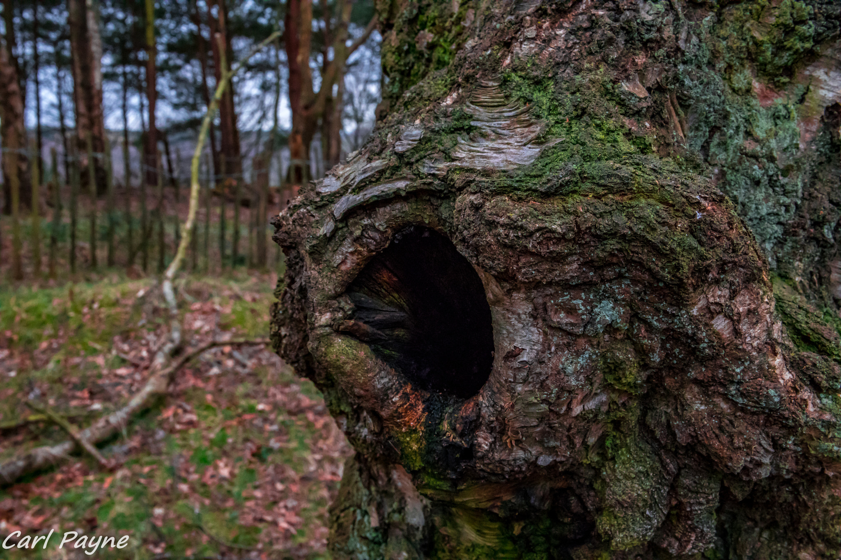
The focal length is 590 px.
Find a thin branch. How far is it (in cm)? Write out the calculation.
Position in the image: (194, 167)
Edges: (171, 311), (272, 33)
Size in the image = sqrt((272 - 171)**2 + (311 - 33)**2) = 296 px
Physical size ~ 150.0 cm
Distance from the camera = focal length * physical size / size in the image = 590 * 150.0 / 296 = 299.0 cm
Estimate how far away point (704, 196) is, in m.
0.852
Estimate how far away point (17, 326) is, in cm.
255.8
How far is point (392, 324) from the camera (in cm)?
101.7
